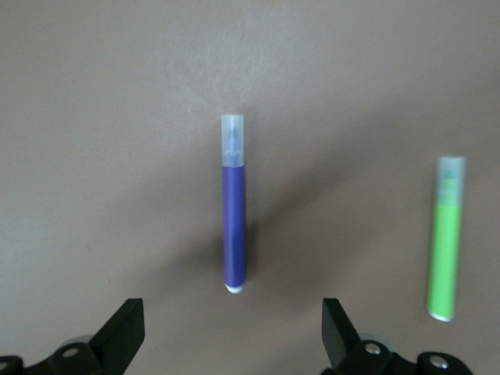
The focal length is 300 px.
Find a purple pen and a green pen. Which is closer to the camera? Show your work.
Purple pen: pixel (233, 151), depth ≈ 20.7 cm
Green pen: pixel (443, 266), depth ≈ 22.9 cm
Compare the depths: 20.7 < 22.9
Closer to the camera: purple pen
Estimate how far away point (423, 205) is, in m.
0.23
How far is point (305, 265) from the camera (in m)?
0.24
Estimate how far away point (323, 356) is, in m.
0.25
